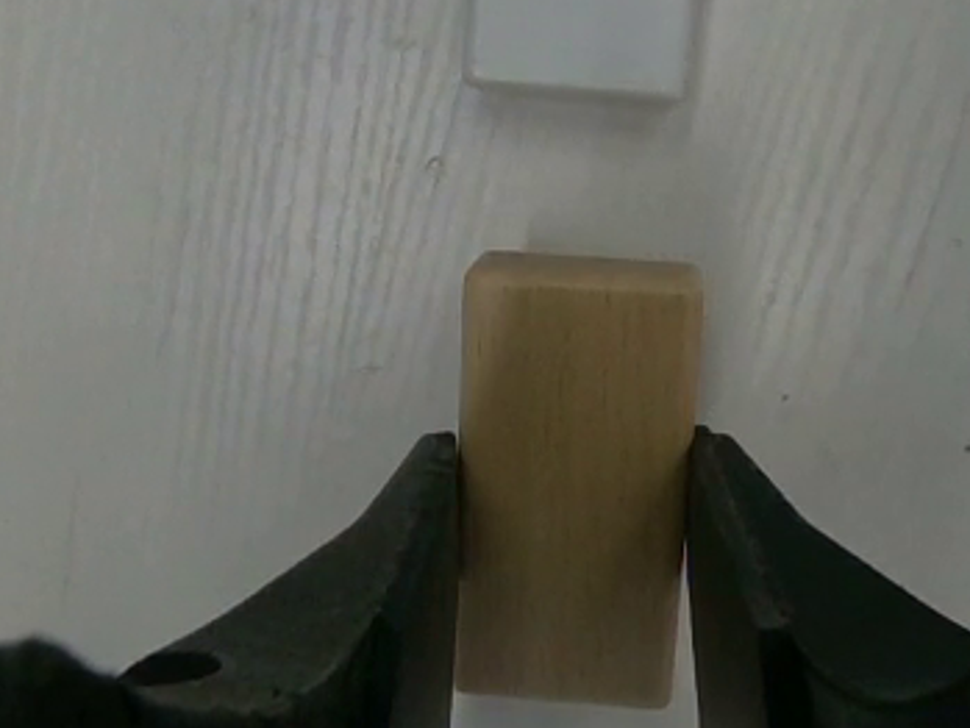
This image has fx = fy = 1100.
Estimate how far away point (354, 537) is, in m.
0.10
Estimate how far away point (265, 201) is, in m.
0.16
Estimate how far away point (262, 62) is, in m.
0.16
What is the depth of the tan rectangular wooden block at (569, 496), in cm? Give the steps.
Actual span ≈ 5.7 cm
Edge pixels: (555, 698), (586, 260)
Span in pixels = sqrt((586 - 555)^2 + (698 - 260)^2) = 439 px
Distance = focal length * actual span / span in pixels = 1100 * 5.7 / 439 = 14.3 cm
